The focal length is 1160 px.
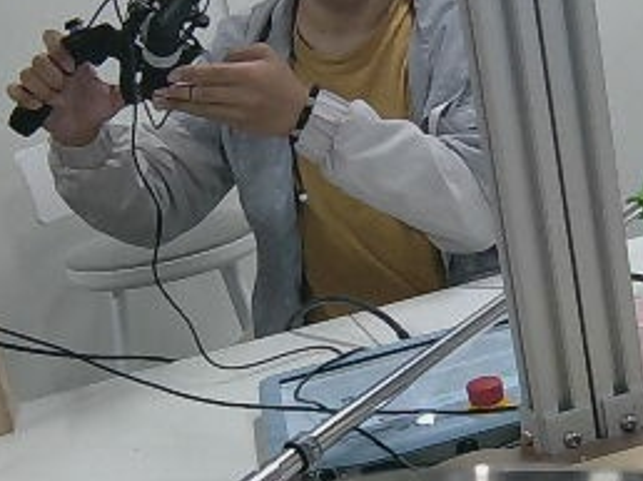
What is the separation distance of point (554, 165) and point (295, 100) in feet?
2.29

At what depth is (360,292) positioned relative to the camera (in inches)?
57.92

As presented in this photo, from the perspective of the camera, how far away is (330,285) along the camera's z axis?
1.49 meters

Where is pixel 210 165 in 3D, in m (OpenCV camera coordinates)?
(-0.140, -0.095, 1.504)

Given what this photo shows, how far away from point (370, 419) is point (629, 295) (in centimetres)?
34.7

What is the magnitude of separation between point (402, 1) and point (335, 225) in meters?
0.29

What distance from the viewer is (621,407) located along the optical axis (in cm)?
59.2

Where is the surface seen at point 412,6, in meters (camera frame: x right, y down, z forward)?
(0.114, -0.291, 1.455)

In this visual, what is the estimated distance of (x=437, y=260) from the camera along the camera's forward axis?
4.699 feet

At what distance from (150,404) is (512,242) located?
65.8 cm

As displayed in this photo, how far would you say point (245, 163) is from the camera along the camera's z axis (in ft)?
4.85

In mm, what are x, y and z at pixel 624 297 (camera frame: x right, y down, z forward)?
(156, 29, 586)

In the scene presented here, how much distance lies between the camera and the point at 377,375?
101.3 cm

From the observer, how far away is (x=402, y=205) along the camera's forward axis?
50.04 inches

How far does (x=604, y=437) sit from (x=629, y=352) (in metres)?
0.05

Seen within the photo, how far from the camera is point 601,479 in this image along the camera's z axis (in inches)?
10.31

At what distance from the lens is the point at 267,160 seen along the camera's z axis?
145.9 cm

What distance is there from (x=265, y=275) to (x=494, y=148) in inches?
38.24
